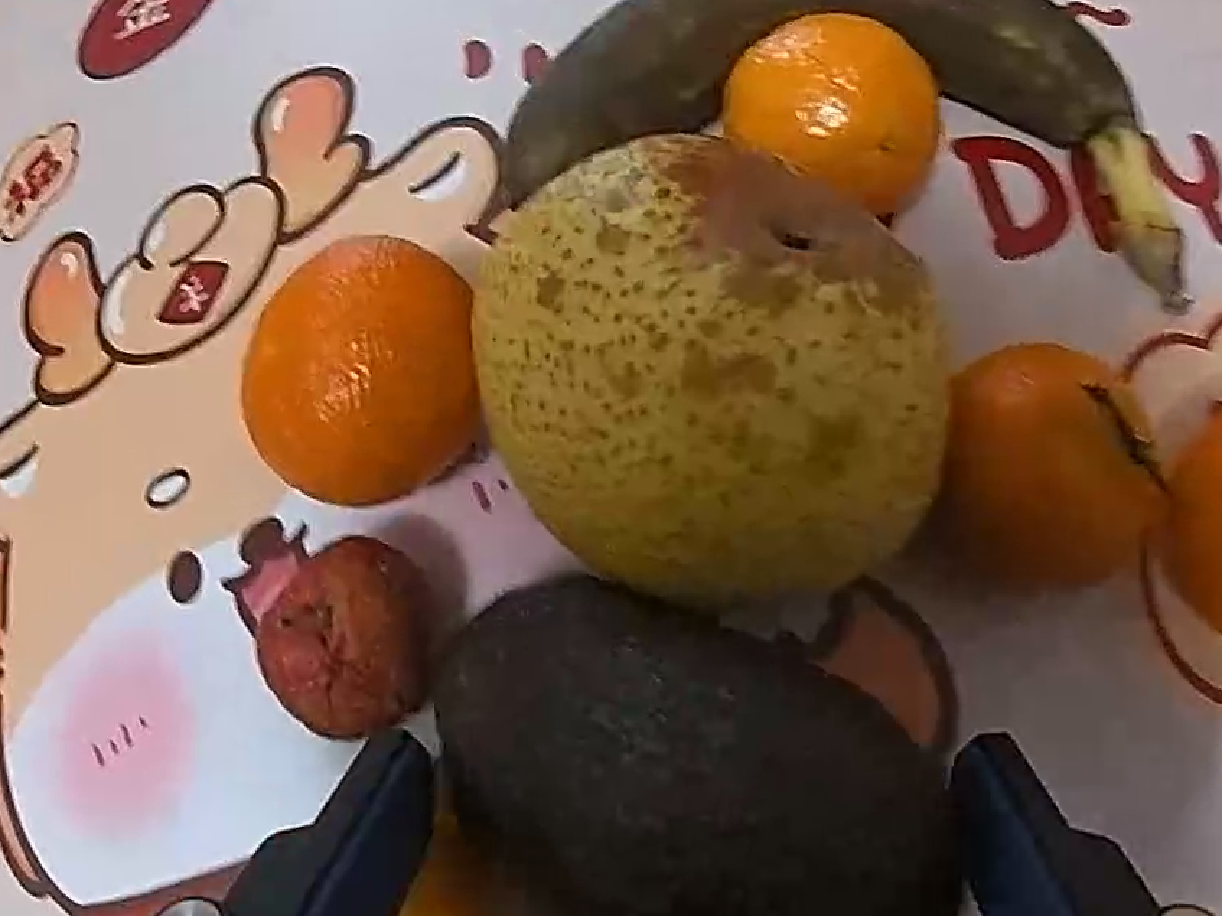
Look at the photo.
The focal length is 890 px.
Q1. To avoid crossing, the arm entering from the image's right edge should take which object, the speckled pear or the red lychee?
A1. the speckled pear

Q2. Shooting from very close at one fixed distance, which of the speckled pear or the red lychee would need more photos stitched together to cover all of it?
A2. the speckled pear

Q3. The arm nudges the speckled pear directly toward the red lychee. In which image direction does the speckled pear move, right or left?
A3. left

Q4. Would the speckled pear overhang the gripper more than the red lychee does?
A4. yes

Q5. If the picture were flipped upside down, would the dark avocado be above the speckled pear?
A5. yes

